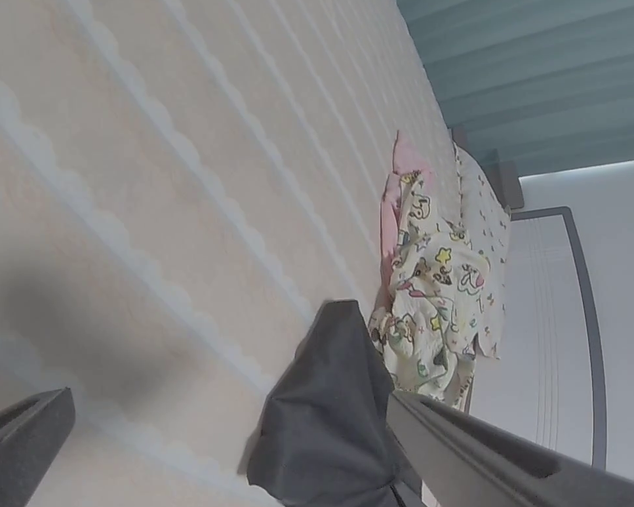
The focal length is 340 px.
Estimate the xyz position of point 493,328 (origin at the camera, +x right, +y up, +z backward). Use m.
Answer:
(0.594, -0.247, -1.110)

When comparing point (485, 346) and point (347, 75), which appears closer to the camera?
point (347, 75)

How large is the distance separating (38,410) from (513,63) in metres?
1.812

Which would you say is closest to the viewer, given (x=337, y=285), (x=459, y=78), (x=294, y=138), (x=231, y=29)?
(x=231, y=29)

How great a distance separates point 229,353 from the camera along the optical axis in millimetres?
219

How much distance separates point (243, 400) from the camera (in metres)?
0.227

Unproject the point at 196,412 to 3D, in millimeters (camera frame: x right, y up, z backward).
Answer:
(-69, -99, -189)

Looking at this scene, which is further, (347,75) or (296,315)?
(347,75)

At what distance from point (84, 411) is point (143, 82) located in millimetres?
186

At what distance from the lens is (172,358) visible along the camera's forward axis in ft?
0.581

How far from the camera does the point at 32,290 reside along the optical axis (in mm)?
112

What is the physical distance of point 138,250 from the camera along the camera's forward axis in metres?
0.163

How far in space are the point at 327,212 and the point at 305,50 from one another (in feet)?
0.616

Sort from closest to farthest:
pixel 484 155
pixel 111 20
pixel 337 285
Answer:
pixel 111 20, pixel 337 285, pixel 484 155

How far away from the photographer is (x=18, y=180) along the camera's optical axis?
108mm

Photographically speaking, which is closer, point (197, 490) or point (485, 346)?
point (197, 490)

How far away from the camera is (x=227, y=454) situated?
209 millimetres

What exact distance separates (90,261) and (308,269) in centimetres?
20.0

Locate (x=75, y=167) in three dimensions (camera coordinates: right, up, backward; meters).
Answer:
(-0.114, 0.042, -0.133)

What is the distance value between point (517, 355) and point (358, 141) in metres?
1.021

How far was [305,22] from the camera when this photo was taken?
36.6cm

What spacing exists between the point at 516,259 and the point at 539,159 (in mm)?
673

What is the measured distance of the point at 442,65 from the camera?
143.6cm
